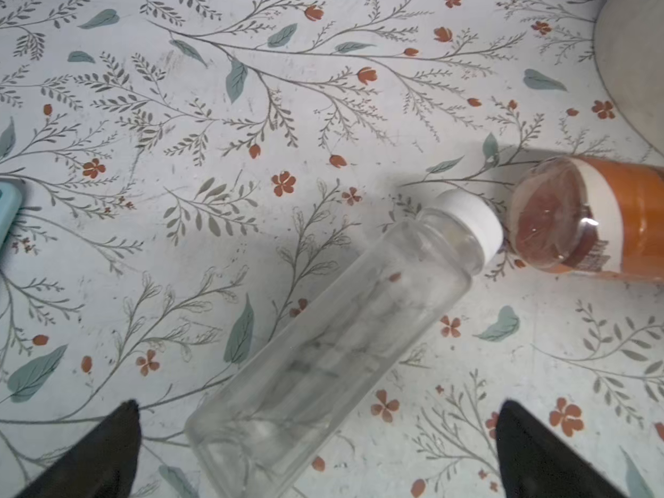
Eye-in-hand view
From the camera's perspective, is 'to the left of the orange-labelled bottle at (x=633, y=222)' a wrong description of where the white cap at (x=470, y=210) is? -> No
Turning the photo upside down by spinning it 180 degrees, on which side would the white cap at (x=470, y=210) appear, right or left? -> Left
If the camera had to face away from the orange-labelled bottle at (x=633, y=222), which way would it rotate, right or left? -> Left
